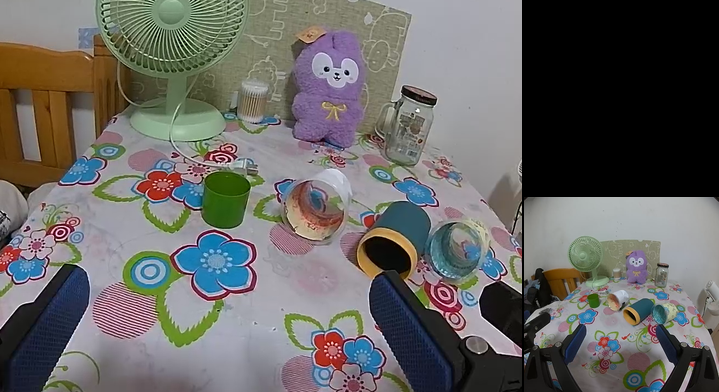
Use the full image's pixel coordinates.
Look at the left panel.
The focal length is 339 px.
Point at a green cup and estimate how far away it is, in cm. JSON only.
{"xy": [225, 198], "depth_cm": 35.9}
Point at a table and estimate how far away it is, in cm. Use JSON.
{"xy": [224, 364], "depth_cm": 23.2}
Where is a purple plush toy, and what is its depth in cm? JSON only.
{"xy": [330, 86], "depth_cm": 57.9}
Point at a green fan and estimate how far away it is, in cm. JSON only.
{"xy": [172, 34], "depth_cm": 43.6}
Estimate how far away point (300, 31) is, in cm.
62.4
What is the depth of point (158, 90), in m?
0.694
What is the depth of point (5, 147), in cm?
74.3
